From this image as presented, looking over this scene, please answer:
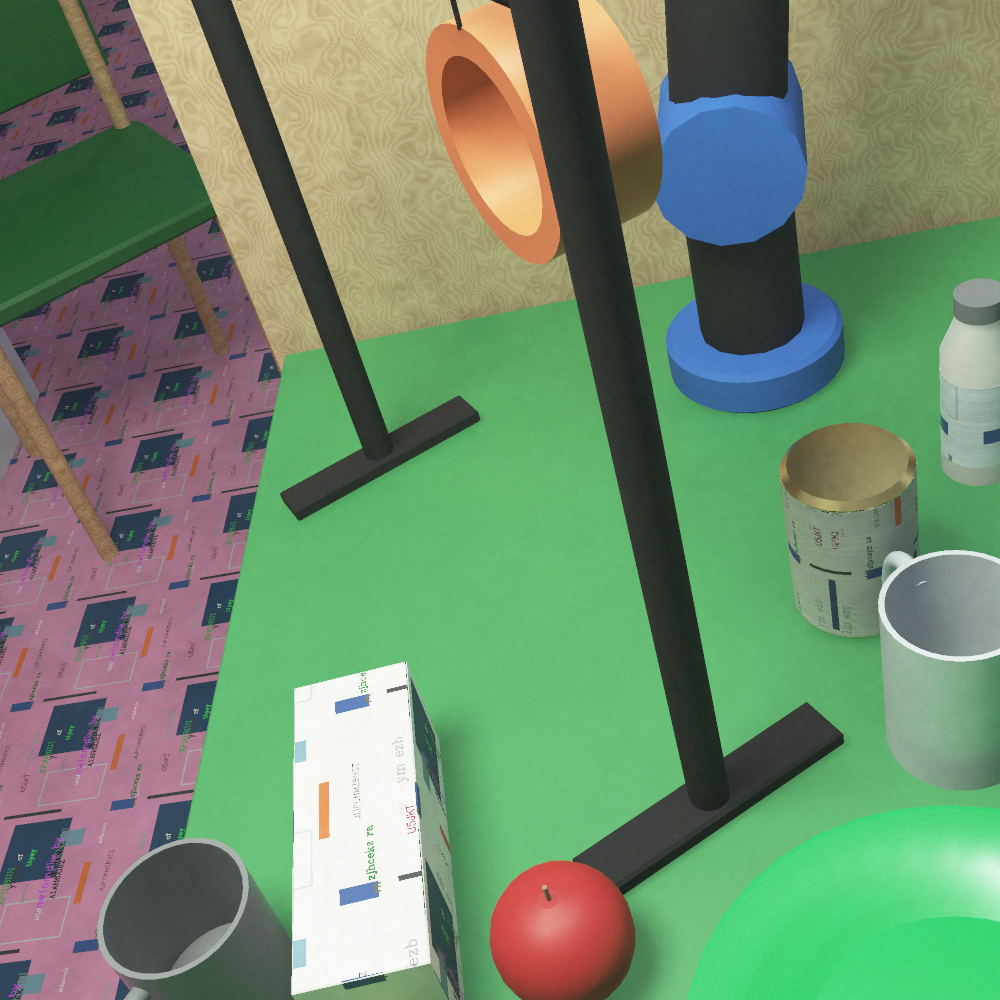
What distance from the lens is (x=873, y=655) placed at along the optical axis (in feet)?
2.542

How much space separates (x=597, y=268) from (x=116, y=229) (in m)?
1.556

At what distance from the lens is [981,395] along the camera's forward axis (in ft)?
2.654

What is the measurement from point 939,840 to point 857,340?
1.460 feet

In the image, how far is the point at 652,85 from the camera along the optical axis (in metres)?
1.009

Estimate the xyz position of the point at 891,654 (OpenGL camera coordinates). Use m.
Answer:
(0.194, -0.077, -0.662)

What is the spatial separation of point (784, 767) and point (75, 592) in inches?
61.34

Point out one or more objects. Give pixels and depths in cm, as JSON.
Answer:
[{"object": "mug", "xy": [937, 689], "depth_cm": 64.9}, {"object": "bottle", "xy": [971, 385], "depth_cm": 80.6}]

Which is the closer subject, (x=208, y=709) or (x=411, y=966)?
(x=411, y=966)

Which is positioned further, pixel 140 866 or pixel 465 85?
pixel 140 866

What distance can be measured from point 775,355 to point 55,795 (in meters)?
1.216

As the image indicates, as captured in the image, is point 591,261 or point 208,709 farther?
point 208,709

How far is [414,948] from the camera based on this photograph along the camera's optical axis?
61.5 centimetres

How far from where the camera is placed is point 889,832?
2.197ft

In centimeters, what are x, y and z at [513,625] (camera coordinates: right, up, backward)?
(0.9, -8.1, -85.9)

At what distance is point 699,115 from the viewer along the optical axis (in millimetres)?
822

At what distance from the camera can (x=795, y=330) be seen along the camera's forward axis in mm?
958

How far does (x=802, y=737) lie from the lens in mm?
729
